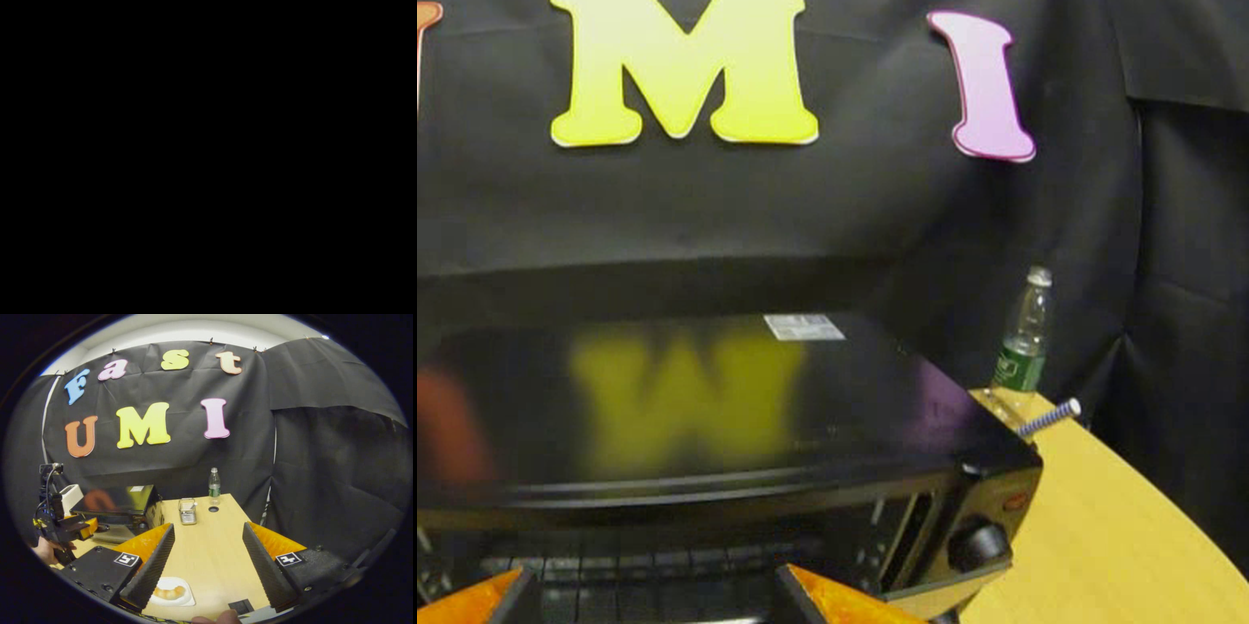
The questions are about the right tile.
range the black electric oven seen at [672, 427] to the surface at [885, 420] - 91 mm
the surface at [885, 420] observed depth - 218 mm
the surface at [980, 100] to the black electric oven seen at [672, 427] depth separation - 517 mm
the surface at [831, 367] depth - 267 mm
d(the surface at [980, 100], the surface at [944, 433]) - 679 mm
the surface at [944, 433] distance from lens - 214 mm
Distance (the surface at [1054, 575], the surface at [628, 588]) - 323 mm
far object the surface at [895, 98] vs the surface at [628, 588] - The surface at [895, 98]
